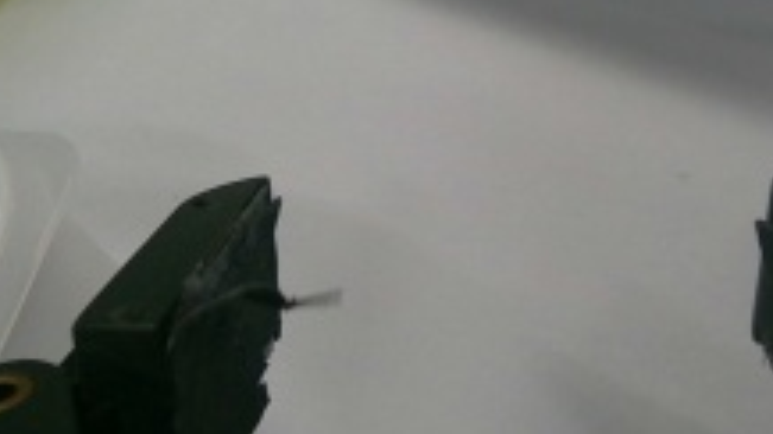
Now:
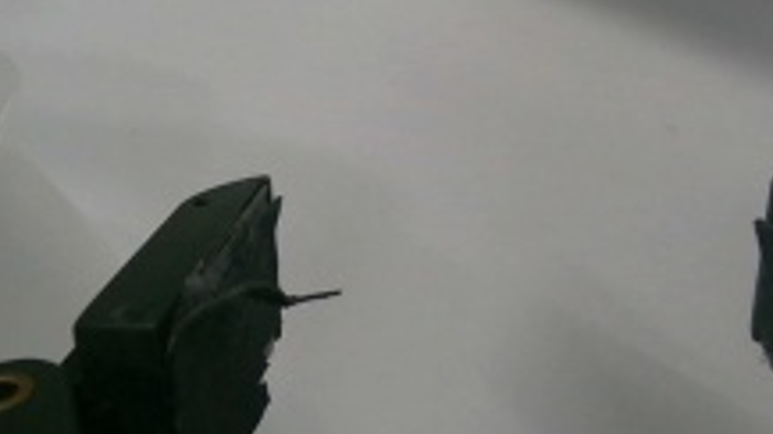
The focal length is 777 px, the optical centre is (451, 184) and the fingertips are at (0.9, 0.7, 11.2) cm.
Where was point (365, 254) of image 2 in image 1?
[377, 284]
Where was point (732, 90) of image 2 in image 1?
[738, 133]
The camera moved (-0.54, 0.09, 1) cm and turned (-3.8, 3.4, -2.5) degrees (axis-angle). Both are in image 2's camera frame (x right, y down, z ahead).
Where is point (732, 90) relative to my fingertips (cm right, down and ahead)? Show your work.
Same point in image 1: (738, 133)
Lens distortion: small
With the camera's turn undone = (738, 133) rotated by (3.8, -3.4, 2.5) degrees = (691, 94)
Parallax in x = 691 - 732 = -41 px
Pixels from centre = 691 - 451 = 240 px
Depth = (focal length * move right - pixels from centre * move ahead) / parallax = (777 * (-0.54) - 240 * 1) / (-41) = (-419.58 - 240) / (-41) = -659.58 / (-41) = 16.1 cm
Right of the camera = (x - centre x) * depth / focal length = (732 - 451) * 16.1 / 777 = 5.8 cm
Down from the camera = (y - centre y) * depth / focal length = (90 - 184) * 16.1 / 777 = -1.9 cm
Offset = (right, down, depth) - fingertips = (5.8, -1.9, 16.1) - (0.9, 0.7, 11.2) = (4.9, -2.6, 4.9) cm
Between the fingers? no
